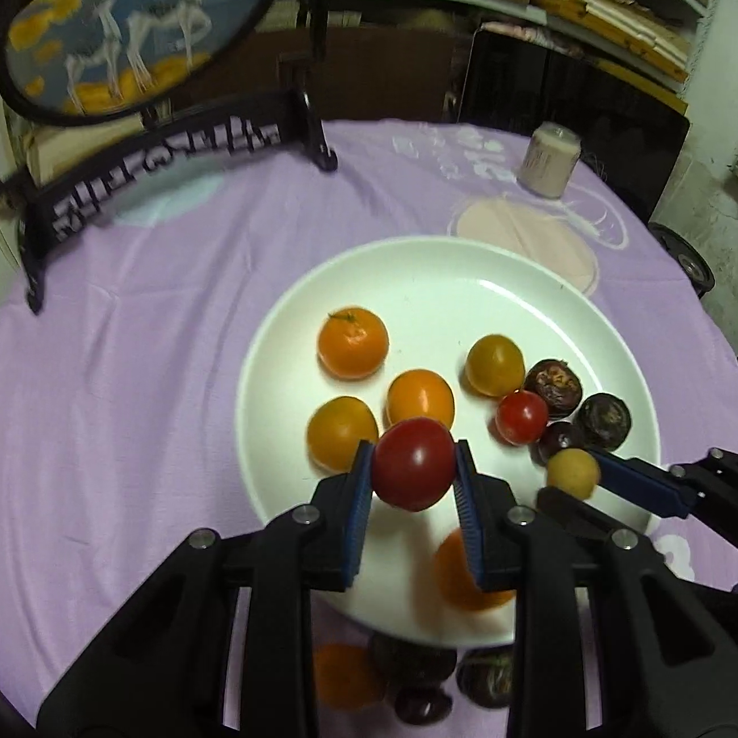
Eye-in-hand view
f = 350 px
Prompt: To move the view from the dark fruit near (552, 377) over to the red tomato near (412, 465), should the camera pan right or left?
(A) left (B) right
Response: (A)

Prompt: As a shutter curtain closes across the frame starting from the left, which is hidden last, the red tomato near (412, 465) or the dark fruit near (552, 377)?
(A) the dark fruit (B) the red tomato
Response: (A)

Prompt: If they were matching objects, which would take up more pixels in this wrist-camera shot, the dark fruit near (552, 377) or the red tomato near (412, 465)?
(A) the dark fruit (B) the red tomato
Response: (B)

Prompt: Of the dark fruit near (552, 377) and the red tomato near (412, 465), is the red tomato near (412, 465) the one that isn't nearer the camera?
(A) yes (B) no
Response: (B)

